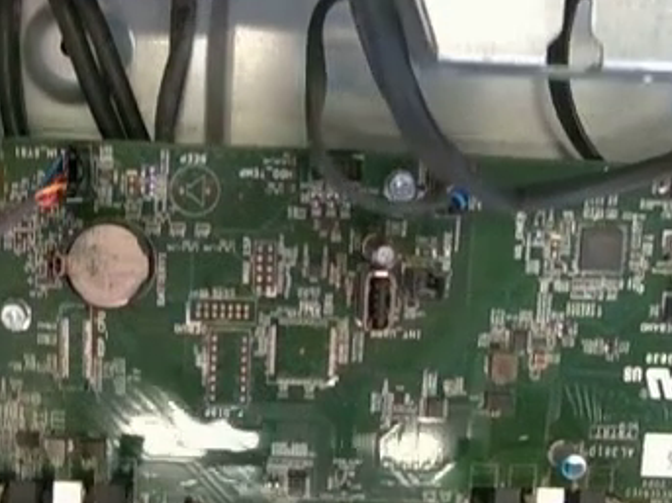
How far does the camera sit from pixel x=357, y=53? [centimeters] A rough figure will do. 21 cm.
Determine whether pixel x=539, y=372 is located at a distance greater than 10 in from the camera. No.
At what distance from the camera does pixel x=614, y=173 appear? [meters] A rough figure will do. 0.19 m.
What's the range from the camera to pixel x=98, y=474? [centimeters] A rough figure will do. 20 cm.
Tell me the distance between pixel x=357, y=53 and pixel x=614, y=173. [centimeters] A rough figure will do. 7 cm.
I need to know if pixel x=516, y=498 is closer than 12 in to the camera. Yes.
